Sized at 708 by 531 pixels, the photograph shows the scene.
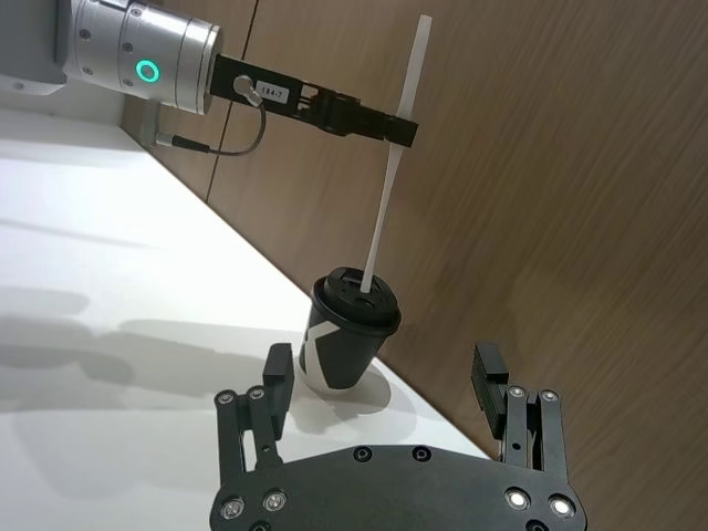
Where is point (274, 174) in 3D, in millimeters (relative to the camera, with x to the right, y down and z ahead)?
(-114, -129, 613)

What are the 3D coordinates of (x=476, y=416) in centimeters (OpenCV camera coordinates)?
(12.4, 15.5, 44.6)

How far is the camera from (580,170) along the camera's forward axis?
14.20 inches

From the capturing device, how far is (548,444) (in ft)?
0.437

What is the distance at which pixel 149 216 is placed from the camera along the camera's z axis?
24.15 inches

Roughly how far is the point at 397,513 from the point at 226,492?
44mm

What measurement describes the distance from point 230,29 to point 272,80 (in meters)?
0.454

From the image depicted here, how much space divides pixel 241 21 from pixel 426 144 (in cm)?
37.1

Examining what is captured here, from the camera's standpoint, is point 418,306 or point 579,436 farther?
point 418,306

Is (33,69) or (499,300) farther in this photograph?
(499,300)

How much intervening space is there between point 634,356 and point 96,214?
0.621m

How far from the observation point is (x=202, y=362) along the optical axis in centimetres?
40.7

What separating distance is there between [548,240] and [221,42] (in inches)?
11.91

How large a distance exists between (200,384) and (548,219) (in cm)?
33.9

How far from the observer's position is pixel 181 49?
10.18 inches

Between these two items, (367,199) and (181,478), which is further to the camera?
(367,199)

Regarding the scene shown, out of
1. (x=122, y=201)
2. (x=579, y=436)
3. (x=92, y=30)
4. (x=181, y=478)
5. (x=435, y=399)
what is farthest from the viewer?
(x=122, y=201)

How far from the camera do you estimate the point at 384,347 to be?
0.516m

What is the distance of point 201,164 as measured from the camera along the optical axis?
733 mm

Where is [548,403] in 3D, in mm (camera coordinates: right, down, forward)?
(65, 47, 146)

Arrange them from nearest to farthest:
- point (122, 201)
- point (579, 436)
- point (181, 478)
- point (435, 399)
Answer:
1. point (181, 478)
2. point (579, 436)
3. point (435, 399)
4. point (122, 201)

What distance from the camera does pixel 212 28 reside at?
268 millimetres

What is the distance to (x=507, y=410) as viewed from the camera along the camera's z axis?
0.145 m
